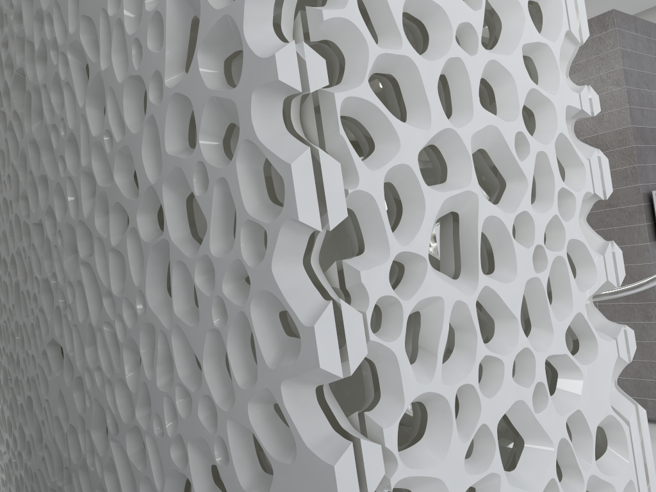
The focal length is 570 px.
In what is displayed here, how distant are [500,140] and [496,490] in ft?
2.83

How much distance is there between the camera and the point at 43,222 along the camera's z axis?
253 centimetres

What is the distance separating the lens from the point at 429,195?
127cm

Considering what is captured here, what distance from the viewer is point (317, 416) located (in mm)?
1127

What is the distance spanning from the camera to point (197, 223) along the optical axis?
153cm

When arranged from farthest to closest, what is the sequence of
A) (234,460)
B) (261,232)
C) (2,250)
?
(2,250), (234,460), (261,232)

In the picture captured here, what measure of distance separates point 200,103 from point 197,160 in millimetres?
130

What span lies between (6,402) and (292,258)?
3602mm

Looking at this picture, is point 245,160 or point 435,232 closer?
point 245,160

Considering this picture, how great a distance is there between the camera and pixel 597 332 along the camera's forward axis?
5.79 ft

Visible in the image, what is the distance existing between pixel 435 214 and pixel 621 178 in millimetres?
3191

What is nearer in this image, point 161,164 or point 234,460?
point 234,460

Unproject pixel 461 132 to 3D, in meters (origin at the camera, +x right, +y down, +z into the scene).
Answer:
(0.32, -0.27, 1.37)

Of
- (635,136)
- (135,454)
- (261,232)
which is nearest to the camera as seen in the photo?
(261,232)

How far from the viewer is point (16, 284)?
3185mm

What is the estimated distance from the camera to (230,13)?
1151 mm

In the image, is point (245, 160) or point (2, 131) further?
point (2, 131)

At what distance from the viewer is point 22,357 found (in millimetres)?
3238

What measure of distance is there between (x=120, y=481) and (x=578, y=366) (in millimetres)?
1604

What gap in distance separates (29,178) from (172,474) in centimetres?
168

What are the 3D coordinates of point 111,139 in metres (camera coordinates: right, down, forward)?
(-0.69, -0.34, 1.81)

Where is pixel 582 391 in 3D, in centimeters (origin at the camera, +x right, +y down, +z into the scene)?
(71, 41, 159)

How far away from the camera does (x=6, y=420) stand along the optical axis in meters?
3.92
